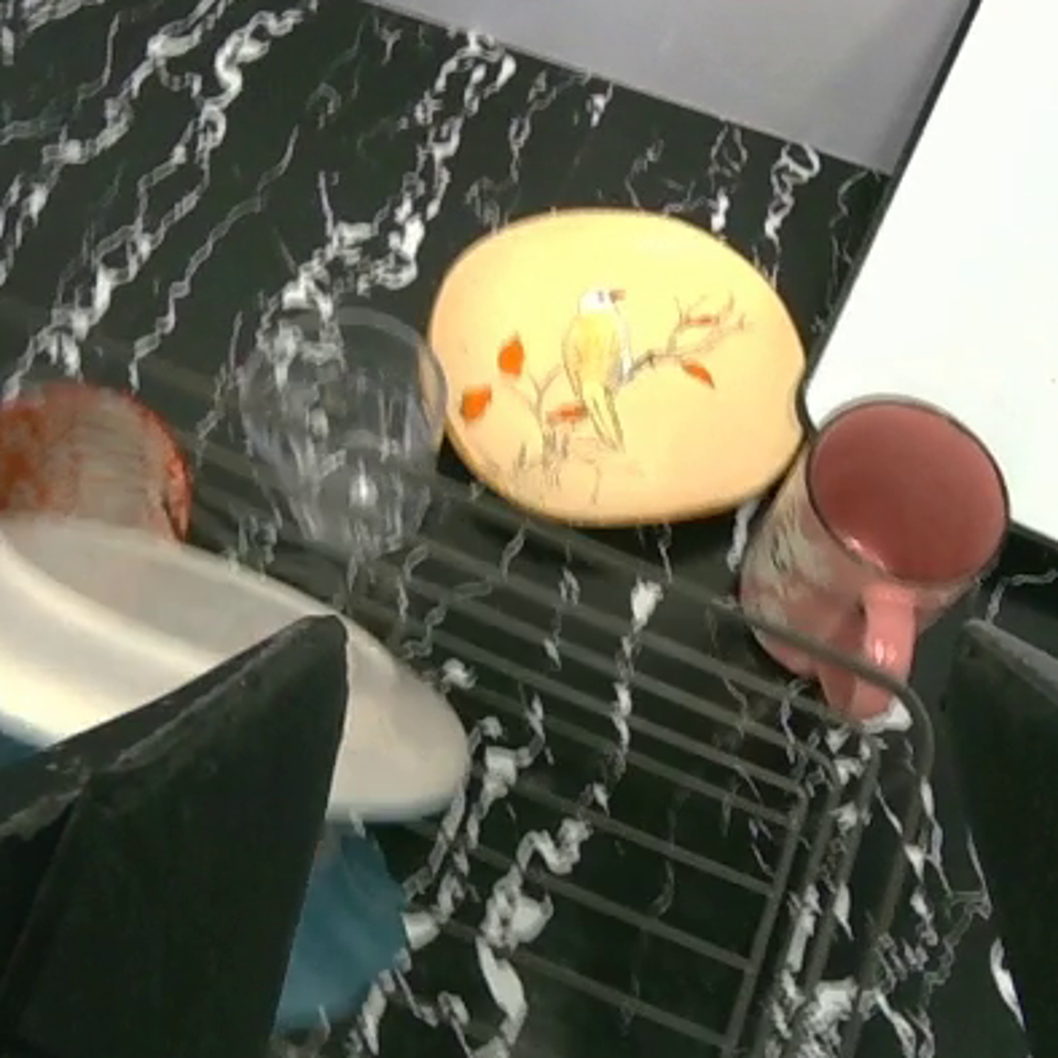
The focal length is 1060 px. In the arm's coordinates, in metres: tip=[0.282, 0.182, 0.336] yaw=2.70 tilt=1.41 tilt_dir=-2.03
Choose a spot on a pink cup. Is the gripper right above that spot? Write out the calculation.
Pink cup: at (884, 524)
Where the gripper would land: (539, 962)
Gap right in the picture ≈ 0.140 m
Gap up in the picture ≈ 0.170 m
Picture right, in the arm's axes = (cos(yaw), sin(yaw)) = (cos(2.70), sin(2.70)) = (-0.904, 0.427)
Picture up, in the arm's axes = (-sin(yaw), cos(yaw)) = (-0.427, -0.904)
Move = gap right × picture right + gap up × picture up = 0.140 × (-0.904, 0.427) + 0.170 × (-0.427, -0.904) = (-0.199, -0.094) m
Goal = tip + move = (0.282, 0.182) + (-0.199, -0.094) = (0.083, 0.088) m
Distance to move = √((-0.199)² + (-0.094)²) = 0.220 m
Lined up (within 0.02 m)? 0.220 ≥ 0.02, so no
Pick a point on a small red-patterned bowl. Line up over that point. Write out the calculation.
Small red-patterned bowl: at (73, 449)
Where the gripper would land: (539, 962)
Gap right in the picture ≈ -0.195 m
Gap up in the picture ≈ 0.172 m
Picture right, in the arm's axes = (cos(yaw), sin(yaw)) = (cos(2.70), sin(2.70)) = (-0.904, 0.427)
Picture up, in the arm's axes = (-sin(yaw), cos(yaw)) = (-0.427, -0.904)
Move = gap right × picture right + gap up × picture up = -0.195 × (-0.904, 0.427) + 0.172 × (-0.427, -0.904) = (0.103, -0.239) m
Goal = tip + move = (0.282, 0.182) + (0.103, -0.239) = (0.385, -0.057) m
Distance to move = √(0.103² + (-0.239)²) = 0.260 m
Already lined up (within 0.02 m)? 0.260 ≥ 0.02, so no
